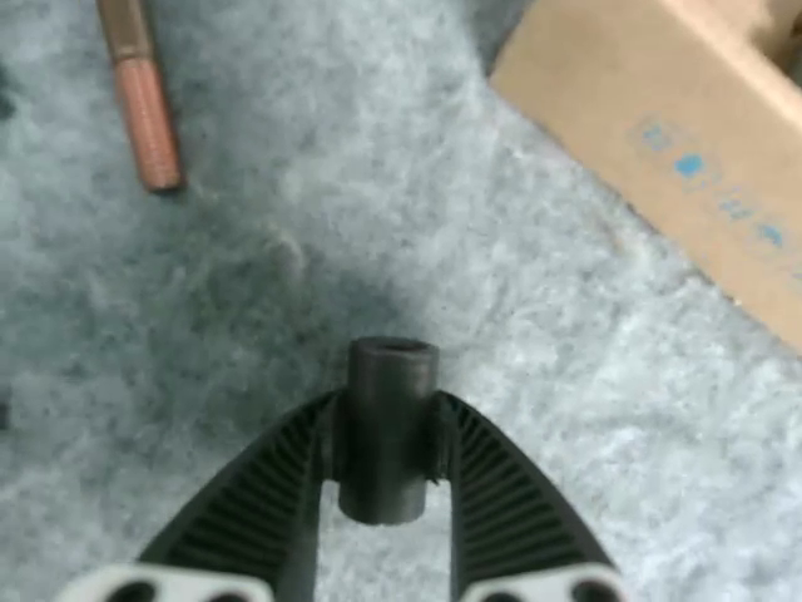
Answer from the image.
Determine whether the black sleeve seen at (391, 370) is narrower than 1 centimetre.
no

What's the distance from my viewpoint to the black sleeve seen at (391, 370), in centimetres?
10.6

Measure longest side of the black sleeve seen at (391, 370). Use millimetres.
36

